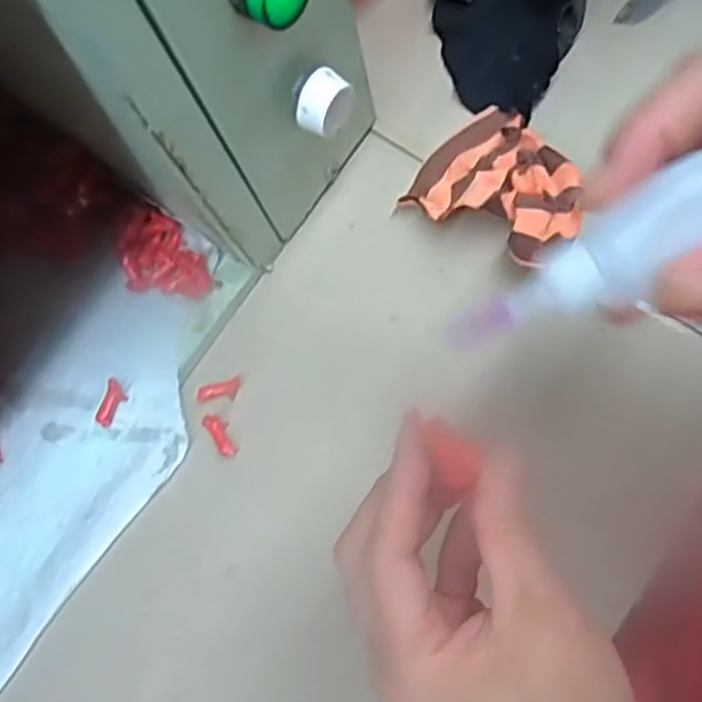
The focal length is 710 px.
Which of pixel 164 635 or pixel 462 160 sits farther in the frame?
pixel 462 160

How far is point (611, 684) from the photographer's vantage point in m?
0.195

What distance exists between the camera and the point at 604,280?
0.181 metres

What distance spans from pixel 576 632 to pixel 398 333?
19.7 cm

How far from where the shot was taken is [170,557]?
0.349 m

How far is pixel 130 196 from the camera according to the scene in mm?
373

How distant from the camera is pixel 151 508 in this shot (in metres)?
0.356

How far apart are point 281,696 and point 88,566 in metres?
0.113

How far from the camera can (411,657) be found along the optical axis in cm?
19.9

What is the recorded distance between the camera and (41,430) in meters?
0.362

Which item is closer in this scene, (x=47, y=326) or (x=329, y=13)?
(x=329, y=13)

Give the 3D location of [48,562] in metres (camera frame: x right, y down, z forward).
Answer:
(-0.143, 0.104, 0.348)

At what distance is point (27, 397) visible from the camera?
0.368 meters

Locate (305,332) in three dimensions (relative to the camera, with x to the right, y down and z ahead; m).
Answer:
(-0.021, -0.007, 0.377)

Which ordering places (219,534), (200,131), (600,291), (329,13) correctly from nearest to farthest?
(600,291) → (200,131) → (329,13) → (219,534)

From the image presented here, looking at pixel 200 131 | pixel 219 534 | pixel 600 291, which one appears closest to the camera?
pixel 600 291

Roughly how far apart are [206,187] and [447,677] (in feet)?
0.685

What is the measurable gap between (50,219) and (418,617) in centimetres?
28.0

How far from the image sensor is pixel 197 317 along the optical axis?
0.371 meters

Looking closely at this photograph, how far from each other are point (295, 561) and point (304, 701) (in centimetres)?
6.6

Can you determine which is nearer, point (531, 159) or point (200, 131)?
point (200, 131)

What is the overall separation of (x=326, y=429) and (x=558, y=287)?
199 millimetres

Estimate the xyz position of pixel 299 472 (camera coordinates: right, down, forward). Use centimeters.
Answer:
(-2.4, 6.3, 35.5)
